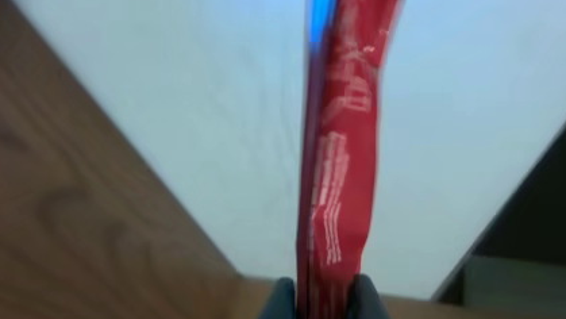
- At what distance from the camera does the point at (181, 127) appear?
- Seen from the camera, the point at (181, 127) lies at a depth of 37.6 cm.
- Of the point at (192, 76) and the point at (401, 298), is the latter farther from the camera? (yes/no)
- yes
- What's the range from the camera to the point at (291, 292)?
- From the lens, the point at (291, 292) is about 8.7 cm away.
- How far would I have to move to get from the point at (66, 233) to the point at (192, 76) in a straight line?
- The distance of the point at (66, 233) from the point at (192, 76) is about 16.7 cm.
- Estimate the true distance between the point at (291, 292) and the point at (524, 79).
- Going straight from the point at (291, 292) to the point at (524, 79) covers 22.2 cm.
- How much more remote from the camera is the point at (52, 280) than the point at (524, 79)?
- Taking the point at (524, 79) as the reference, the point at (52, 280) is farther away by 10.5 cm.
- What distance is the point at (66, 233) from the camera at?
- The point at (66, 233) is at a depth of 35.9 cm.
